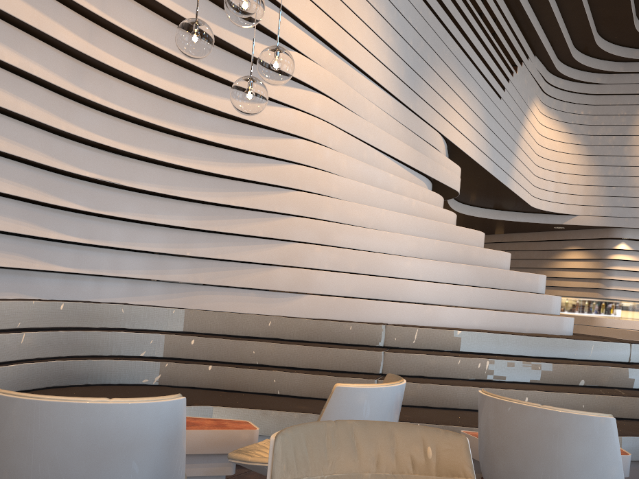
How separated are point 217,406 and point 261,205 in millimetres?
1396

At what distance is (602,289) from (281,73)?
10.4 m

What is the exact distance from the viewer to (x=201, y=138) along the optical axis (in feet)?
12.7

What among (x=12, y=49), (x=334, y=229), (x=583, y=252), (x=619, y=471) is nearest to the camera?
(x=619, y=471)

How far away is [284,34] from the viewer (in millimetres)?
4059

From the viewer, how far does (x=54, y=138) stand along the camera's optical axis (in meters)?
3.20

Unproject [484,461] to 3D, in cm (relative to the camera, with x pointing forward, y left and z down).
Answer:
(238, -67, 90)

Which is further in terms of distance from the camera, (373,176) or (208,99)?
(373,176)

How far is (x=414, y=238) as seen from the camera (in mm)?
4893

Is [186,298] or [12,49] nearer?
[12,49]

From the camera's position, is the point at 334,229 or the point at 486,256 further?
the point at 486,256

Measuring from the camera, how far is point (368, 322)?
4447 mm

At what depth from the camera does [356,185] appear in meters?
4.72

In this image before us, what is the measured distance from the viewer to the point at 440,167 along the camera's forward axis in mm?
6340

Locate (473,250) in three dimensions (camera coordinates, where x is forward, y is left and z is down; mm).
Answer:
(5278, -1336, 95)

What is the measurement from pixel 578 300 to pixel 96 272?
10789mm

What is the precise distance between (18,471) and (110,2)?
237 centimetres

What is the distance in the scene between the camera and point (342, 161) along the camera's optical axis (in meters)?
4.64

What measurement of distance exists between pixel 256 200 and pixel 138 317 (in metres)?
1.12

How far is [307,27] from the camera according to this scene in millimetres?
4288

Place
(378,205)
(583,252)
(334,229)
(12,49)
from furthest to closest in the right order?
1. (583,252)
2. (378,205)
3. (334,229)
4. (12,49)

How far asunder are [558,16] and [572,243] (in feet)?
14.3

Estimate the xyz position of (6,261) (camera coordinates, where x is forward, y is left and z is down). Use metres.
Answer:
(3.17, 1.64, 0.12)
